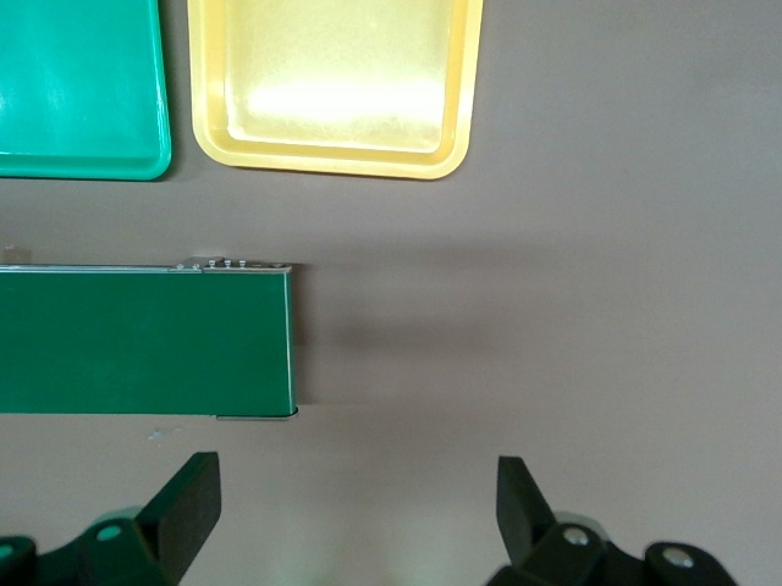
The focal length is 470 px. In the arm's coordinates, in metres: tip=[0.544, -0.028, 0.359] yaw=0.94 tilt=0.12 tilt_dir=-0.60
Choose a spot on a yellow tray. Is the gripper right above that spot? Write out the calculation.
Yellow tray: pixel (326, 86)
Where the gripper would land: (379, 273)
Error right in the picture ≈ -0.049 m
Error up in the picture ≈ 0.189 m
Picture right, in the arm's axes = (cos(yaw), sin(yaw)) = (cos(0.94), sin(0.94)) = (0.590, 0.808)
Picture up, in the arm's axes = (-sin(yaw), cos(yaw)) = (-0.808, 0.590)
Move = error right × picture right + error up × picture up = -0.049 × (0.590, 0.808) + 0.189 × (-0.808, 0.590) = (-0.182, 0.072) m
Target = tip + move = (0.544, -0.028) + (-0.182, 0.072) = (0.362, 0.044) m
Length of the move = √((-0.182)² + 0.072²) = 0.196 m
Lined up (within 0.02 m)? 0.196 ≥ 0.02, so no
